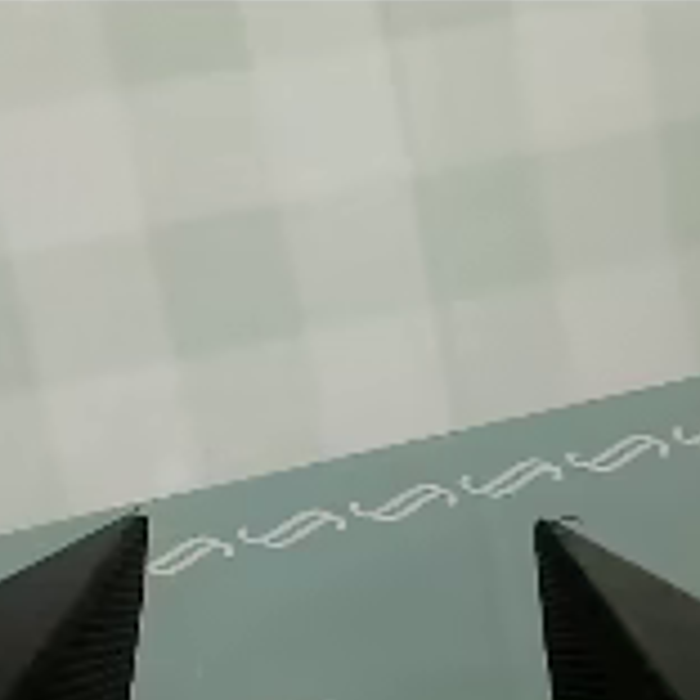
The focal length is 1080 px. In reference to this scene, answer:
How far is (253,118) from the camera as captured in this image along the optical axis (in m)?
0.314

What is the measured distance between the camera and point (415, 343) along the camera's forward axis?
1.066 ft

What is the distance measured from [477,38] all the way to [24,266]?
148 mm

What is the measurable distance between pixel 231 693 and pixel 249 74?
7.24 inches

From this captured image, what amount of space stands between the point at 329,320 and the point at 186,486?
2.56 inches

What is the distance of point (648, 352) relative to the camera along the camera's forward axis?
0.335 meters

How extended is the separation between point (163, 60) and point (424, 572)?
0.170 meters

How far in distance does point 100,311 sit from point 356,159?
8.7 centimetres

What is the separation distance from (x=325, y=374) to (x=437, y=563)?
6.8 centimetres

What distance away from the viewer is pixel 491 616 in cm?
33.3

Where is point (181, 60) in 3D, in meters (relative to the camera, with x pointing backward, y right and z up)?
(-0.310, -0.048, 0.082)

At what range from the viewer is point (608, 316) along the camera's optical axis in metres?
0.333

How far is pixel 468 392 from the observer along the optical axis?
1.076 ft

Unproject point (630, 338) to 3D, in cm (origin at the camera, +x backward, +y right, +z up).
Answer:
(-33.4, 8.7, 0.3)

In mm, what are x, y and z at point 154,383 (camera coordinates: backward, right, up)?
(-315, -57, -10)

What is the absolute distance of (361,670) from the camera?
32.8 cm

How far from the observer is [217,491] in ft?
1.047

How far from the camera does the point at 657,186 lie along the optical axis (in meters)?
0.332
